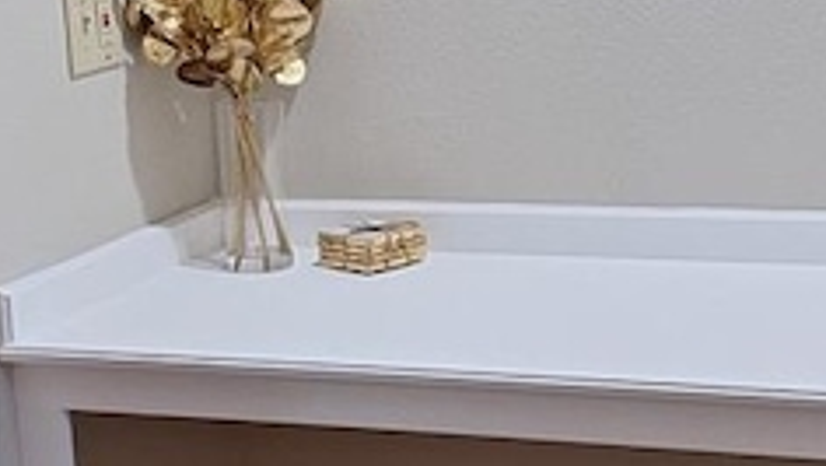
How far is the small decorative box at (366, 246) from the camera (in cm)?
251.8
